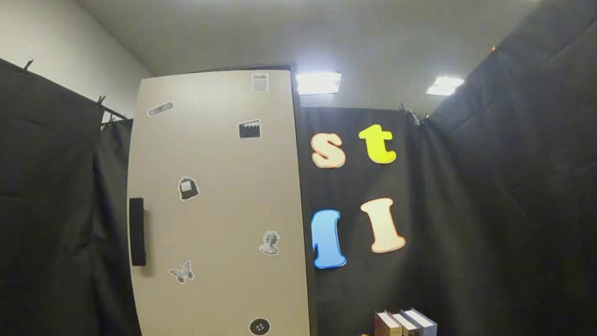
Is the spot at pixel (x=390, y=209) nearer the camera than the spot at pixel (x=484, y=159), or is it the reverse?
spot at pixel (x=484, y=159)
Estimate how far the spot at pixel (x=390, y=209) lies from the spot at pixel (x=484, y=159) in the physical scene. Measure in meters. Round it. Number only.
0.30
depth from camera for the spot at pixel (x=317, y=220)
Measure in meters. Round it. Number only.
0.69
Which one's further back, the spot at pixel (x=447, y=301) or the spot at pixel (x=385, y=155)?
spot at pixel (x=385, y=155)
